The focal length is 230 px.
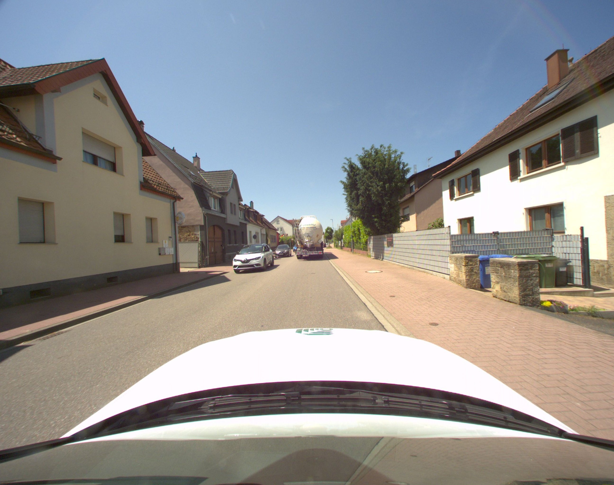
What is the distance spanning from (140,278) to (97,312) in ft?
20.5

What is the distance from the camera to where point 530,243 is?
27.2ft

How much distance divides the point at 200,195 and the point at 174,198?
4925mm

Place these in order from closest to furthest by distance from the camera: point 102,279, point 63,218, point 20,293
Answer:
1. point 20,293
2. point 63,218
3. point 102,279

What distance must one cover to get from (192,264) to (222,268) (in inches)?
111

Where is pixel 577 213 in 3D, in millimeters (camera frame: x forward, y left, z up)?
(8370, -9695, 996)

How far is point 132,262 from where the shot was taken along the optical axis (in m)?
10.7

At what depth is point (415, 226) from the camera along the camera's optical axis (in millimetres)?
22702

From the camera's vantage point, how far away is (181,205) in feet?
59.3

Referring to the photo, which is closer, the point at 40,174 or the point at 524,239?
the point at 40,174

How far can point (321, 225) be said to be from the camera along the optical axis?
64.6ft

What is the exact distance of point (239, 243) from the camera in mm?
26532

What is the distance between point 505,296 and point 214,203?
21.4 meters

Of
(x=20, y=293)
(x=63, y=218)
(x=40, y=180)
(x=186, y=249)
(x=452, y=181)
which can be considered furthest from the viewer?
(x=186, y=249)

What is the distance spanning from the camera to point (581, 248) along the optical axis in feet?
24.2

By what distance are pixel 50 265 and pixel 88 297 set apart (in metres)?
1.49

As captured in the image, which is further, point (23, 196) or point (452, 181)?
point (452, 181)

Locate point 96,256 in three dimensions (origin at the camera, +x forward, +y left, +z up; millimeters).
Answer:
(8930, 8338, -601)

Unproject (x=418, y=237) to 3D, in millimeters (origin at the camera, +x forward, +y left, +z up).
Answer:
(10097, -4722, 151)

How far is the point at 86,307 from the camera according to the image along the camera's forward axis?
6135mm

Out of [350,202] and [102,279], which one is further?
[350,202]

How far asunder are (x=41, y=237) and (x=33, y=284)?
1581mm

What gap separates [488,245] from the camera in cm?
833
